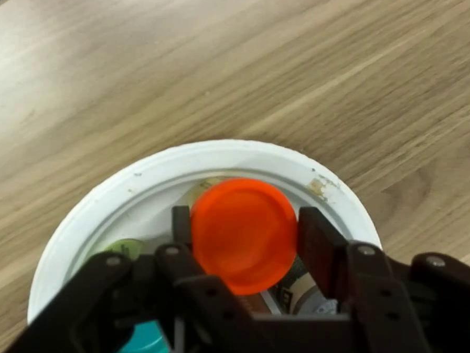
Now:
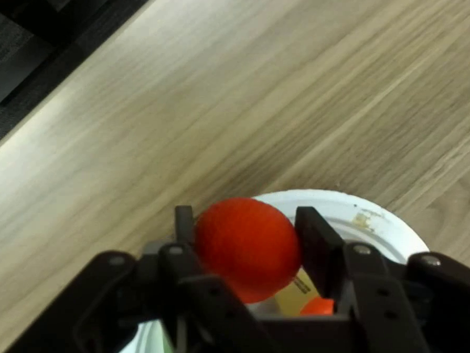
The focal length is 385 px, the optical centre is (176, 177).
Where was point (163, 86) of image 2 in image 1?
[142, 7]
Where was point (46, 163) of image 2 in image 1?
[2, 63]
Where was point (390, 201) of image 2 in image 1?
[349, 178]
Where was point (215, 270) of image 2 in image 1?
moved
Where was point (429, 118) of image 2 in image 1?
[402, 100]
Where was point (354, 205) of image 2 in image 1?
[312, 169]
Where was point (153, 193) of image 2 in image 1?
[112, 119]
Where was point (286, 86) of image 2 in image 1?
[269, 35]
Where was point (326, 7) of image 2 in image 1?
out of view
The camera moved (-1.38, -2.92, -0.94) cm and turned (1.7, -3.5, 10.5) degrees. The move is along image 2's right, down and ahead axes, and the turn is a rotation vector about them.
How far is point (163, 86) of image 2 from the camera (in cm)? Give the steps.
Match in image 1: (142, 7)
Lens distortion: small
With the camera's turn undone = (142, 7) rotated by (-1.7, 3.5, -10.5) degrees = (137, 28)
Disparity in y = 28 - 86 = -58 px
Pixels from centre = 28 - 177 = -149 px
Depth = (focal length * move down - pixels from centre * move ahead) / disparity = (385 * (-2.92) - (-149) * (-0.94)) / (-58) = (-1124.2 - 140.06) / (-58) = -1264.26 / (-58) = 21.8 cm
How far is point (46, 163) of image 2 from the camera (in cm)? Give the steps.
Match in image 1: (2, 63)
Lens distortion: small
With the camera's turn undone = (2, 63) rotated by (-1.7, 3.5, -10.5) degrees = (15, 108)
Disparity in y = 108 - 163 = -55 px
Pixels from centre = 108 - 177 = -69 px
Depth = (focal length * move down - pixels from centre * move ahead) / disparity = (385 * (-2.92) - (-69) * (-0.94)) / (-55) = (-1124.2 - 64.86) / (-55) = -1189.06 / (-55) = 21.6 cm
